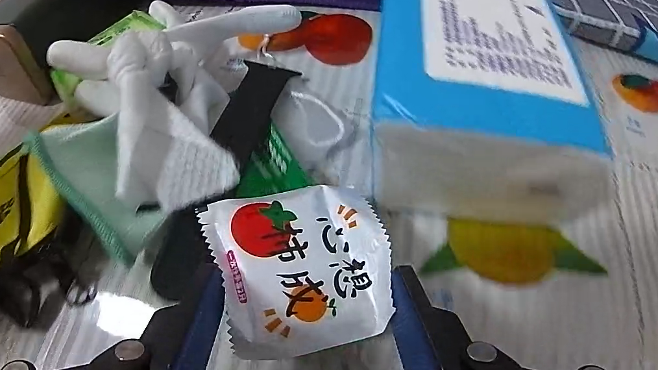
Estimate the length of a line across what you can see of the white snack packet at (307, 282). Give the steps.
Physical size ≈ 5.4 cm
Opposite edges: (284, 193), (325, 348)
Apparent size = √((325 - 284)² + (348 - 193)²) = 160 px
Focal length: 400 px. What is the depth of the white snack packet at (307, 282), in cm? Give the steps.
Distance from the camera = focal length × physical size / apparent size = 400 × 5.4 / 160 = 13.5 cm
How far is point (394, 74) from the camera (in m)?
0.131
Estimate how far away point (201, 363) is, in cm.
8.6
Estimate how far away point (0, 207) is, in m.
0.158
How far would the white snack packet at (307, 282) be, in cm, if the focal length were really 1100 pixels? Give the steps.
Distance from the camera = focal length × physical size / apparent size = 1100 × 5.4 / 160 = 37.1 cm
